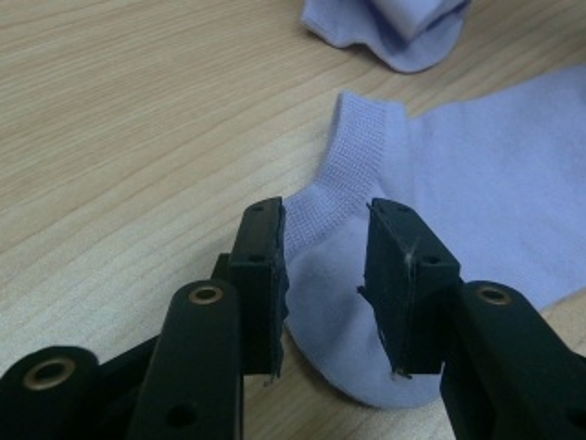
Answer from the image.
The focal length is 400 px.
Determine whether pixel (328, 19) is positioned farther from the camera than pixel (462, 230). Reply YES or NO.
YES.
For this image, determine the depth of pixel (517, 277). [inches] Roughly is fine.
5
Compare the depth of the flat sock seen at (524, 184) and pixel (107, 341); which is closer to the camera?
pixel (107, 341)
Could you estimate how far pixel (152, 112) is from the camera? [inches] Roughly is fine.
6
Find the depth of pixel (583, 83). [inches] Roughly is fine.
7
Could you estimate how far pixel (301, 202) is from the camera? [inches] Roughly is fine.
5
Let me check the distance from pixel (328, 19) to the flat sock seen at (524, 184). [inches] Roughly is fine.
4
